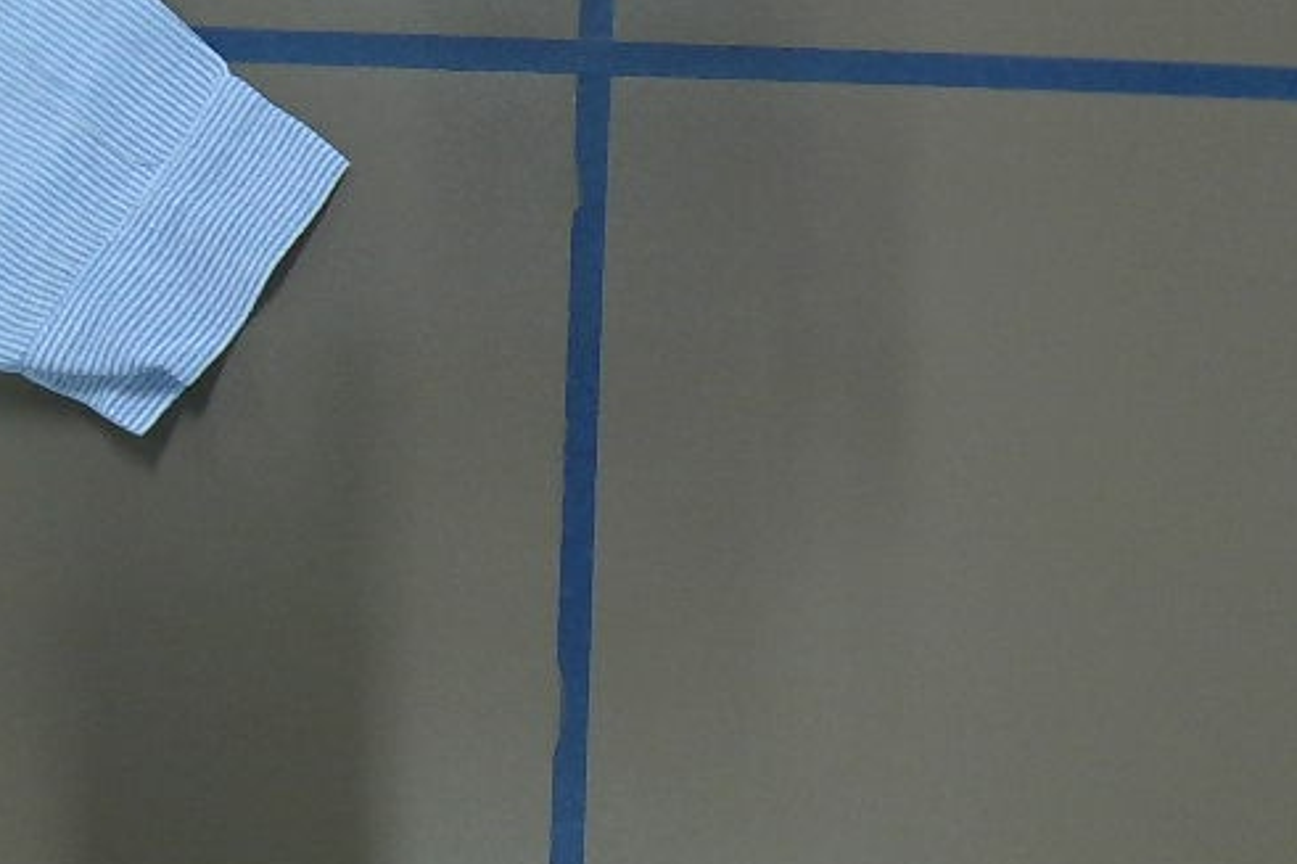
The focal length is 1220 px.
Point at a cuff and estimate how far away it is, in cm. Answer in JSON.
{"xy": [170, 291], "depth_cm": 35.2}
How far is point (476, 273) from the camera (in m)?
0.359
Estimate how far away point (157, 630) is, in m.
0.358
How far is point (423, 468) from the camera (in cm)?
35.9
